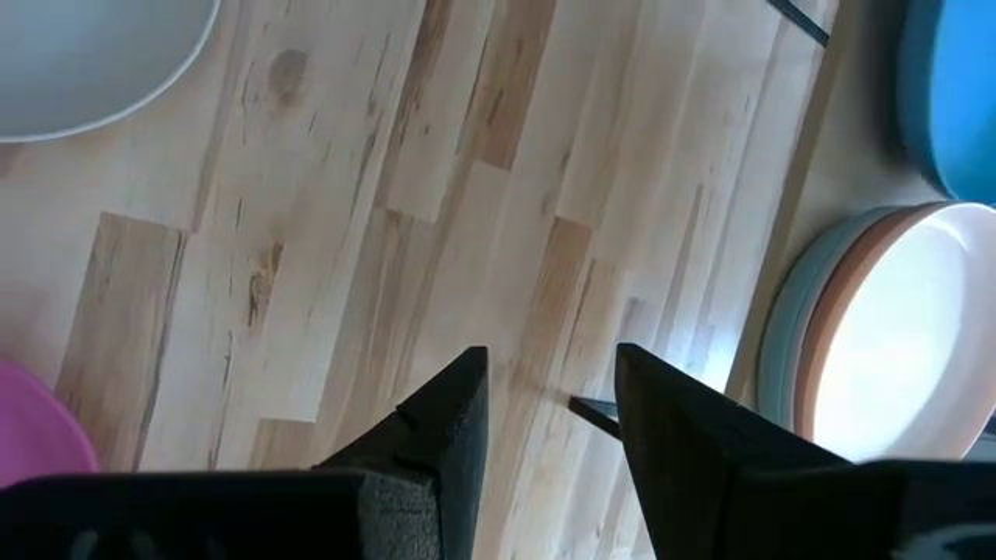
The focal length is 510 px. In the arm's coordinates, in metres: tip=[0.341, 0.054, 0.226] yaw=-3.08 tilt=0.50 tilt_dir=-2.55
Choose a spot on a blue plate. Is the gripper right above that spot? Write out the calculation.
Blue plate: pixel (962, 63)
Going straight down, the gripper lands at: (365, 271)
Offset right in the picture ≈ 0.352 m
Offset up in the picture ≈ 0.135 m
Picture right, in the arm's axes = (cos(yaw), sin(yaw)) = (cos(-3.08), sin(-3.08)) = (-0.998, -0.062)
Picture up, in the arm's axes = (-sin(yaw), cos(yaw)) = (0.062, -0.998)
Move = offset right · picture right + offset up · picture up = 0.352 · (-0.998, -0.062) + 0.135 · (0.062, -0.998) = (-0.343, -0.157) m
New position = tip + move = (0.341, 0.054) + (-0.343, -0.157) = (-0.002, -0.103) m
Length of the move = √((-0.343)² + (-0.157)²) = 0.377 m
Lined up (within 0.02 m)? 0.377 ≥ 0.02, so no
